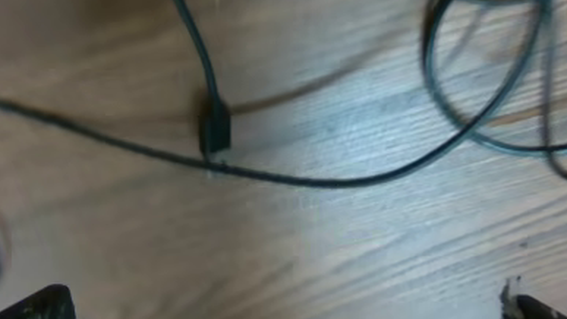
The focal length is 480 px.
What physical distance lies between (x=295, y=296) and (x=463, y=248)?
0.354 ft

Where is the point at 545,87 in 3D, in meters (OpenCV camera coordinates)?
(0.121, -0.034, 0.215)

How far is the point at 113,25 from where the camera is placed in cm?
19.6

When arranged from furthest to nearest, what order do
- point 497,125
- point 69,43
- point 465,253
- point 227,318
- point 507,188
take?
point 227,318
point 465,253
point 507,188
point 497,125
point 69,43

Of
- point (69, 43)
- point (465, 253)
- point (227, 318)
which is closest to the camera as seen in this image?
point (69, 43)

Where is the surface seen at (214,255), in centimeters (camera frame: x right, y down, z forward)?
(-4.0, 5.6, 28.1)

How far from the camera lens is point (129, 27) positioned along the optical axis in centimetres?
19.6

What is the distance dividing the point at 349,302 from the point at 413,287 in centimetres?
4.2

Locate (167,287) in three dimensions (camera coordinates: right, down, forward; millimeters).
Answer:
(-71, 79, 298)

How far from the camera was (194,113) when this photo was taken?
222 millimetres

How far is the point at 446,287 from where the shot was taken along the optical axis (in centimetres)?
30.2

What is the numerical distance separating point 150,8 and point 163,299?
0.189m

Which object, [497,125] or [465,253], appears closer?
[497,125]

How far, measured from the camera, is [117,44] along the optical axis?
0.658 feet

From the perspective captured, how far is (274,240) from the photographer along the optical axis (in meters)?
0.274

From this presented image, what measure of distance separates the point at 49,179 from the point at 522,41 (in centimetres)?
23.5

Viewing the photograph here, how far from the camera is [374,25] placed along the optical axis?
19.7 cm

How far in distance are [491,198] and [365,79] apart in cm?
10.5

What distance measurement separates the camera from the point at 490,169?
0.801 feet

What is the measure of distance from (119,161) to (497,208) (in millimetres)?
203

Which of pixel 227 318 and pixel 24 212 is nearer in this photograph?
pixel 24 212

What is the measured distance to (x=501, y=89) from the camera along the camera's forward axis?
21.6cm
